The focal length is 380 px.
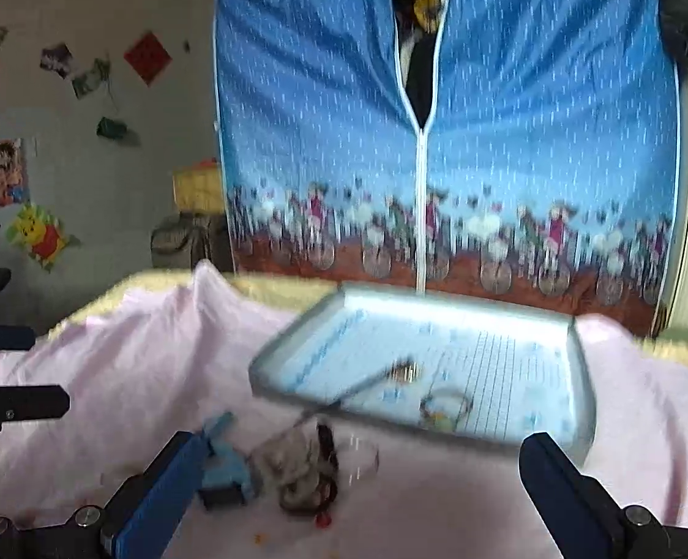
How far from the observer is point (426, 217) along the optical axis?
3.451 ft

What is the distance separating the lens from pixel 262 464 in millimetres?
297

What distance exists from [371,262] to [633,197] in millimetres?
821

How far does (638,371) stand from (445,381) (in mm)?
254

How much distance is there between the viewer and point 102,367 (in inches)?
15.46

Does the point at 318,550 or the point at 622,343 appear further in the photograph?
the point at 622,343

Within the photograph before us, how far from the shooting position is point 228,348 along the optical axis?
1.545 feet

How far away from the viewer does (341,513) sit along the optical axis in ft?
0.803

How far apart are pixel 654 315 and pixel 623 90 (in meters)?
0.687

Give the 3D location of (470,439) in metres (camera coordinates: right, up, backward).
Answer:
(0.105, -0.131, -0.278)

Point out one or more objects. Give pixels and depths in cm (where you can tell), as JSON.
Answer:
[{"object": "small gold ornament", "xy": [406, 372], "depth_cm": 41.3}, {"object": "grid liner", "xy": [579, 367], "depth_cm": 36.1}, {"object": "yellow charm", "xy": [441, 418]}, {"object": "blue clip", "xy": [224, 468], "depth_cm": 26.4}]

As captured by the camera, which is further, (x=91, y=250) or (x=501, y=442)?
(x=91, y=250)

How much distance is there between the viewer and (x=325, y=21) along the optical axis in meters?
0.984

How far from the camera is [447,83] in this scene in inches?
37.31

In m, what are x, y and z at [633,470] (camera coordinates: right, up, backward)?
(0.257, -0.160, -0.227)

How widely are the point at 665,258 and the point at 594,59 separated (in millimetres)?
613

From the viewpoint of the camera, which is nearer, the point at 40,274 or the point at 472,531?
the point at 472,531

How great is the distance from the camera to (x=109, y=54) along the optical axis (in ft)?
5.681
